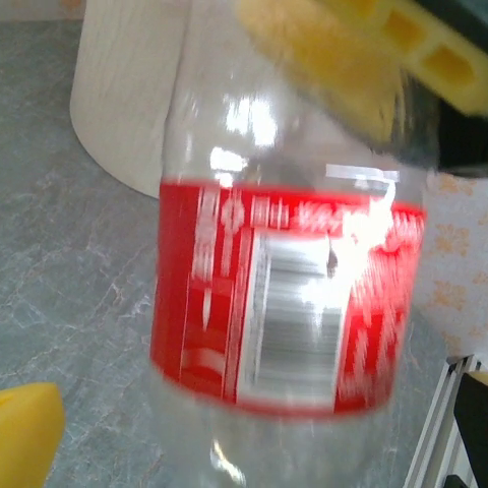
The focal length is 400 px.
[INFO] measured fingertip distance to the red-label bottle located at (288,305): 26 mm
